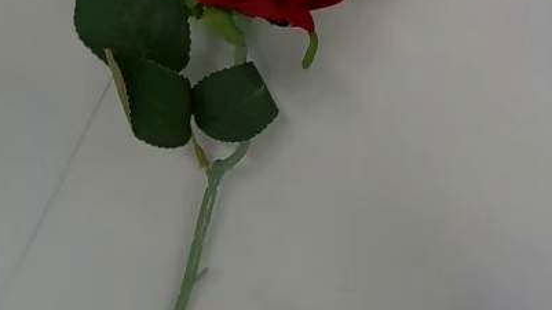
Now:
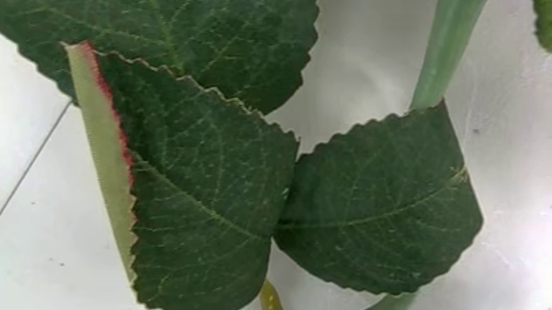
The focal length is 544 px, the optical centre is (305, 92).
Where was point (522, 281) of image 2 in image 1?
[317, 145]
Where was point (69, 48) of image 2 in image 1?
[105, 50]
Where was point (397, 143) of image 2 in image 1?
[230, 79]
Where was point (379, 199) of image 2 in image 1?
[226, 101]
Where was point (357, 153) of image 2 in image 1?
[215, 83]
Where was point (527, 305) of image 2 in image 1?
[321, 157]
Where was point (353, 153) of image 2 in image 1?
[213, 83]
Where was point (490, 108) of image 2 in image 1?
[293, 65]
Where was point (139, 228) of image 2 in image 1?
[133, 108]
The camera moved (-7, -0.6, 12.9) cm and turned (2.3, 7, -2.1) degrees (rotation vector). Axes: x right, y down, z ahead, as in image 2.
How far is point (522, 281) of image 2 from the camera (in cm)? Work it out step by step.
In image 1: (317, 145)
Lens distortion: small
Without the rotation = (317, 145) rotated by (-2.3, -7, 2.1) degrees = (248, 167)
Shift in x = 248 - 522 = -274 px
Pixels from centre = 248 - 305 = -57 px
Depth = (focal length * move right - pixels from centre * move ahead) / shift = (544 * (-7) - (-57) * 12.9) / (-274) = (-3808 - (-735.3)) / (-274) = -3072.7 / (-274) = 11.2 cm
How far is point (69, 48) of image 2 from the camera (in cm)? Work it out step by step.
In image 1: (105, 50)
Lens distortion: small
Without the rotation = (105, 50) rotated by (-2.3, -7, 2.1) degrees = (28, 61)
Shift in x = 28 - 69 = -41 px
Pixels from centre = 28 - 305 = -277 px
Depth = (focal length * move right - pixels from centre * move ahead) / shift = (544 * (-7) - (-277) * 12.9) / (-41) = (-3808 - (-3573.3)) / (-41) = -234.7 / (-41) = 5.7 cm
